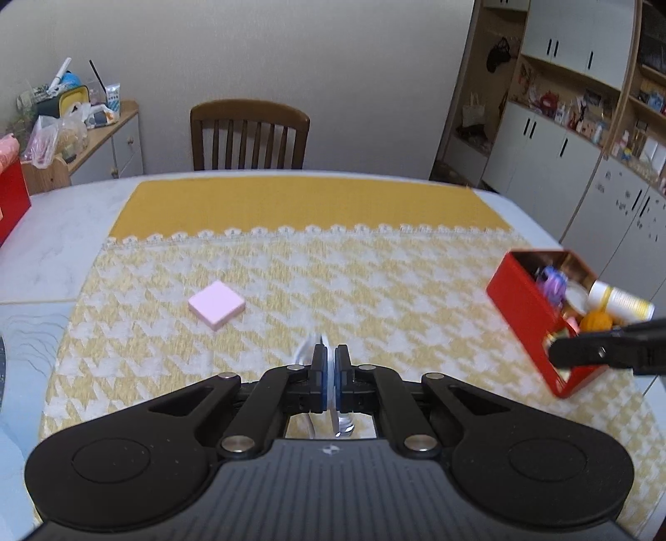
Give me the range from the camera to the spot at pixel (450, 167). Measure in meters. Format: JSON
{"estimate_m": 2.83}
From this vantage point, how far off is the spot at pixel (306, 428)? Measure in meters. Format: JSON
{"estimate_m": 0.22}
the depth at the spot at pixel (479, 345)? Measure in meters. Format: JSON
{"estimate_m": 0.30}
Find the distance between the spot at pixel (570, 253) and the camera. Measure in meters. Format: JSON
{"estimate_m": 0.38}
